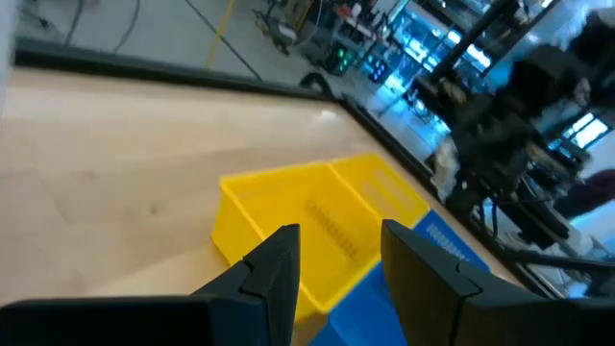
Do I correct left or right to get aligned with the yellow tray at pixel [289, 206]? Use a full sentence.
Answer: The yellow tray at pixel [289, 206] lies to the gripper's left.
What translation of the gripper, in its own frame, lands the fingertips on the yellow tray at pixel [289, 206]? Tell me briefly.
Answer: Move 1.3 in left, 3.4 in down and 7.9 in forward.
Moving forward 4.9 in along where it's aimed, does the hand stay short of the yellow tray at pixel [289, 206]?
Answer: yep
